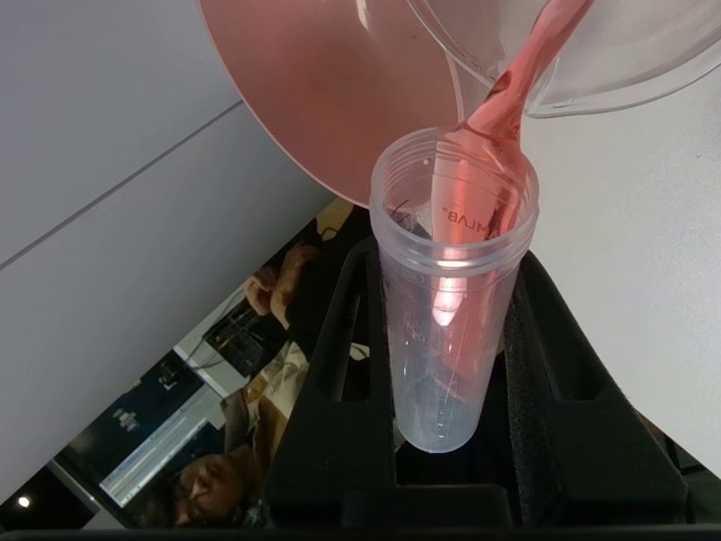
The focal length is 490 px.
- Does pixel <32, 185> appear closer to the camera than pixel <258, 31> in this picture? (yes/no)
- no
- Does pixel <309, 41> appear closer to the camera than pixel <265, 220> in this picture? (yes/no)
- yes
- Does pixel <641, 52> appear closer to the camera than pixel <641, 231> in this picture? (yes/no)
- yes
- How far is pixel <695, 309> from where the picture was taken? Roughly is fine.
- around 25 centimeters
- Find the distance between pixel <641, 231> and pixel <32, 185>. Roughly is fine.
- around 36 centimeters
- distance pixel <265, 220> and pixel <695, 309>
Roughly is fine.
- around 50 centimeters
